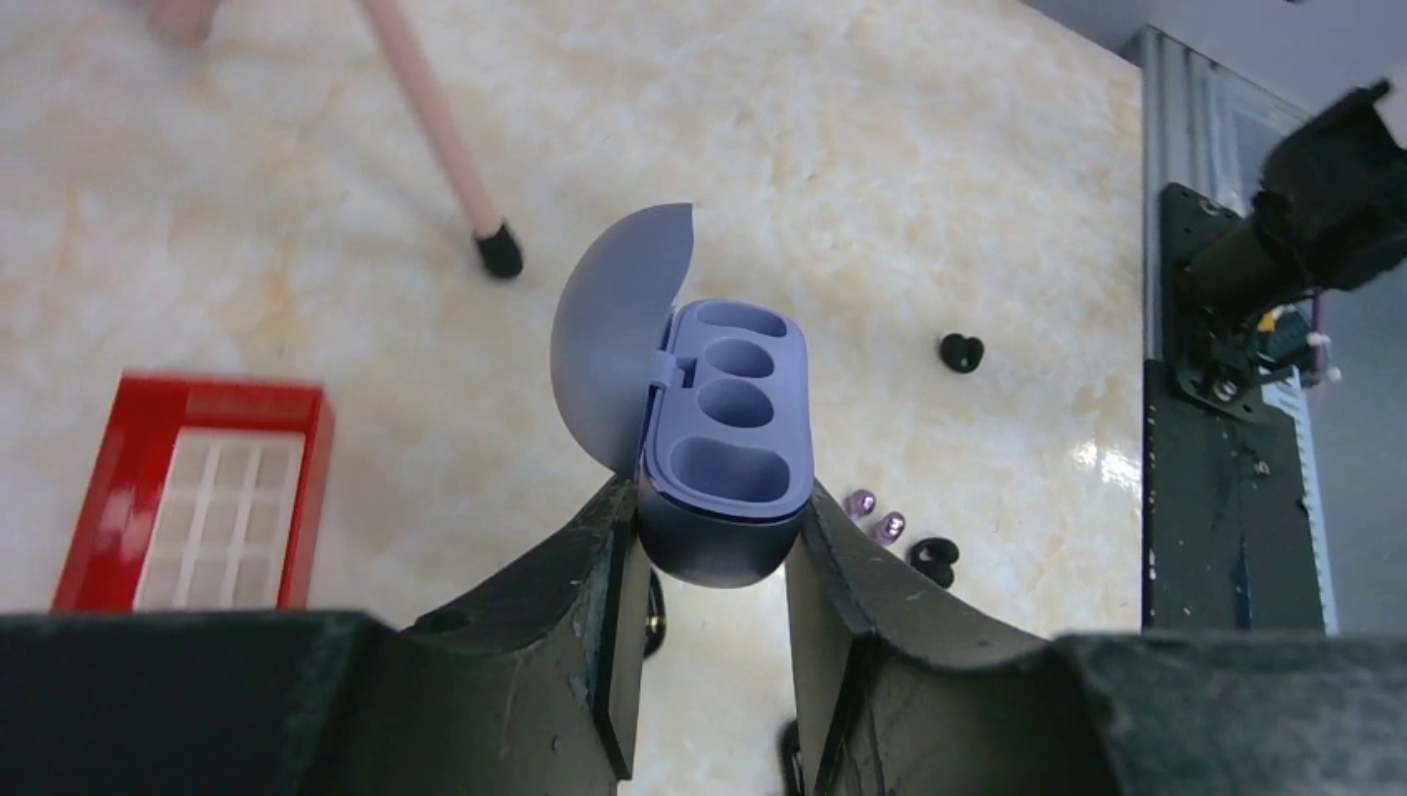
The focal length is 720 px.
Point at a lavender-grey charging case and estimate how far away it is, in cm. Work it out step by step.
Location: (676, 382)
Opposite edges: (597, 240), (790, 548)
Size in the image = √((790 - 597)² + (548 - 240)²) = 363 px
Actual size ≈ 5.8 cm
Distance from the camera = focal length · actual size / size in the image = 720 · 5.8 / 363 = 11.5 cm
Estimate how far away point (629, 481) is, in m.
0.13
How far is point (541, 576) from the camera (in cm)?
8.9
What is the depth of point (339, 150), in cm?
35.1
